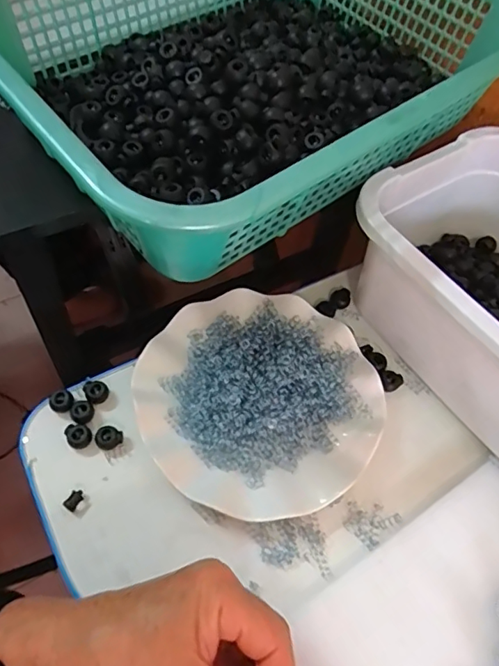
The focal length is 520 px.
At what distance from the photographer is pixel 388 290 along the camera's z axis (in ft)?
1.392

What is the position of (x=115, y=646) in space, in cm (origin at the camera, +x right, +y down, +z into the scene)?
(-6.3, 14.6, 24.4)

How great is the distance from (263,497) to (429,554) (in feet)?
0.391

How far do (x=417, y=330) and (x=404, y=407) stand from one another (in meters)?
0.066

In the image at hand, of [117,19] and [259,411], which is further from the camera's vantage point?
[117,19]

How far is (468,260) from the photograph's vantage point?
1.587 feet

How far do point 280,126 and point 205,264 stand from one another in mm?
111

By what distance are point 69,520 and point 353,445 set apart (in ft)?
0.690

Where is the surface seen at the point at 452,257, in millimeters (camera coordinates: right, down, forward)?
(189, -71, 489)

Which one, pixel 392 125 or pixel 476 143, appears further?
pixel 476 143

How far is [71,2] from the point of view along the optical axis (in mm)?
407

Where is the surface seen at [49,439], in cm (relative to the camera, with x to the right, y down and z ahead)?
(-15.1, 8.0, 38.7)

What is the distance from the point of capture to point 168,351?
0.416 meters

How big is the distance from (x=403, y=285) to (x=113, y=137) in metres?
0.246

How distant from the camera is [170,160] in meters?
0.354

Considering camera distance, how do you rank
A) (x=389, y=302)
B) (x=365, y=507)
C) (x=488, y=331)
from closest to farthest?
(x=488, y=331)
(x=365, y=507)
(x=389, y=302)

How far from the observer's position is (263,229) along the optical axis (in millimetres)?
340

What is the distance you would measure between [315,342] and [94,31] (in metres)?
0.323

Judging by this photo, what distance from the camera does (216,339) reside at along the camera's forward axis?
1.402 ft

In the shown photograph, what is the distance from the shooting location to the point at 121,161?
1.179 ft

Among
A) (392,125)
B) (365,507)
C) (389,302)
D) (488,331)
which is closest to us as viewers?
(392,125)

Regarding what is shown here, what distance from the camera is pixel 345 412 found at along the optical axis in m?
0.403
